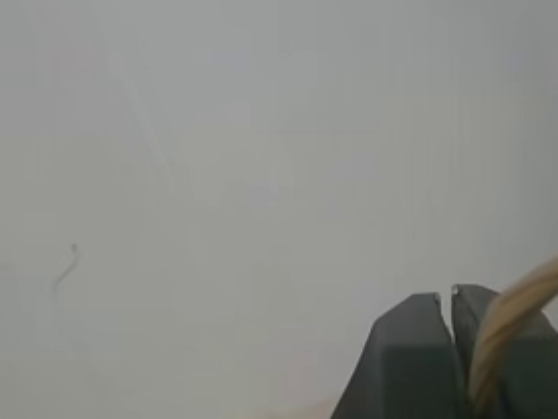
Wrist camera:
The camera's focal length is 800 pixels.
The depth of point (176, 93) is 78.3 centimetres.
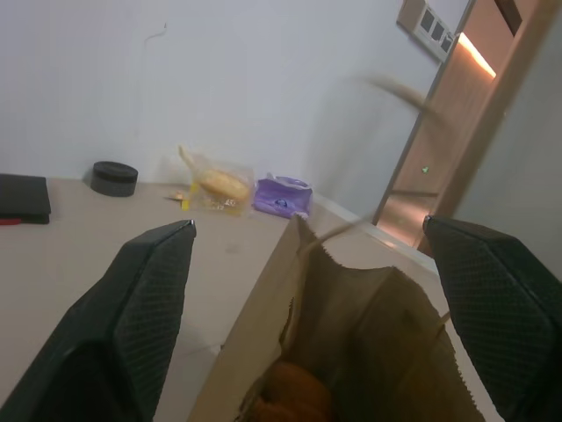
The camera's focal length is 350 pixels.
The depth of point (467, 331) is 8.1 centimetres.
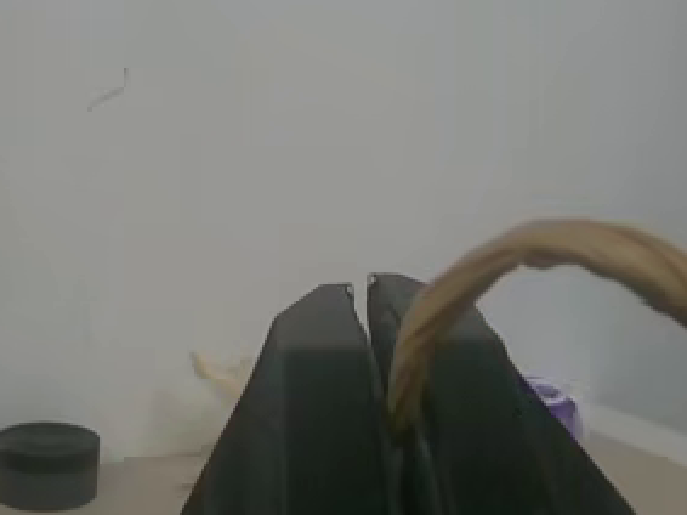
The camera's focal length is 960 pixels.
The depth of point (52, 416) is 64.0 centimetres.
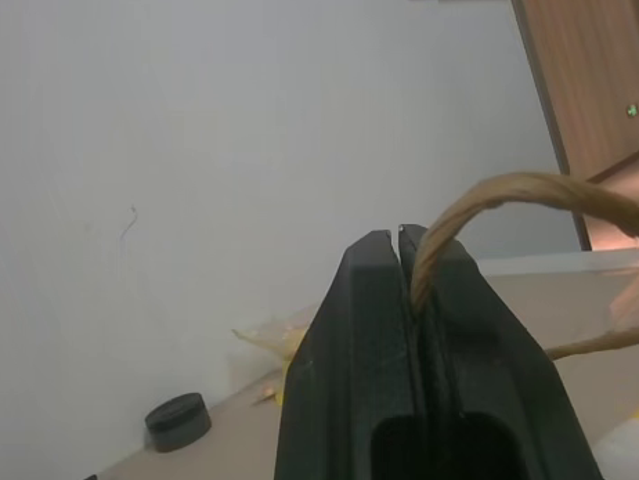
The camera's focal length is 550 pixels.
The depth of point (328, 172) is 84.6 centimetres.
